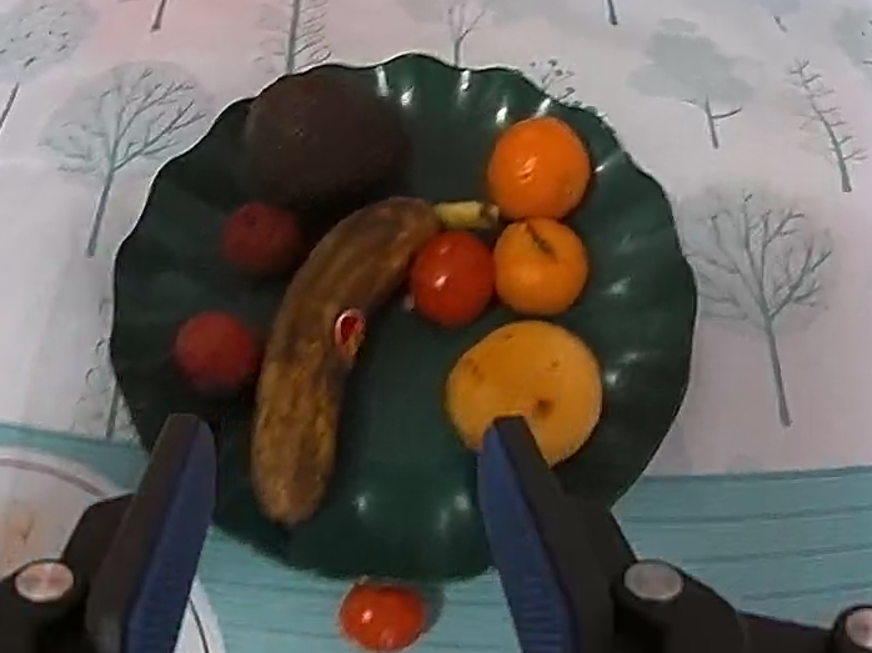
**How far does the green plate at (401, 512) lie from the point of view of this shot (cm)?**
around 27.1 centimeters

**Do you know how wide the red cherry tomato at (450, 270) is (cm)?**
around 3.4 centimeters

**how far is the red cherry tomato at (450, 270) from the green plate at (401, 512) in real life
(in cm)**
around 9.5 centimeters

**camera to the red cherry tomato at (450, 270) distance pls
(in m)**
around 0.296 meters

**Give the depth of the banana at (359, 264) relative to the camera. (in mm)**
around 293 millimeters

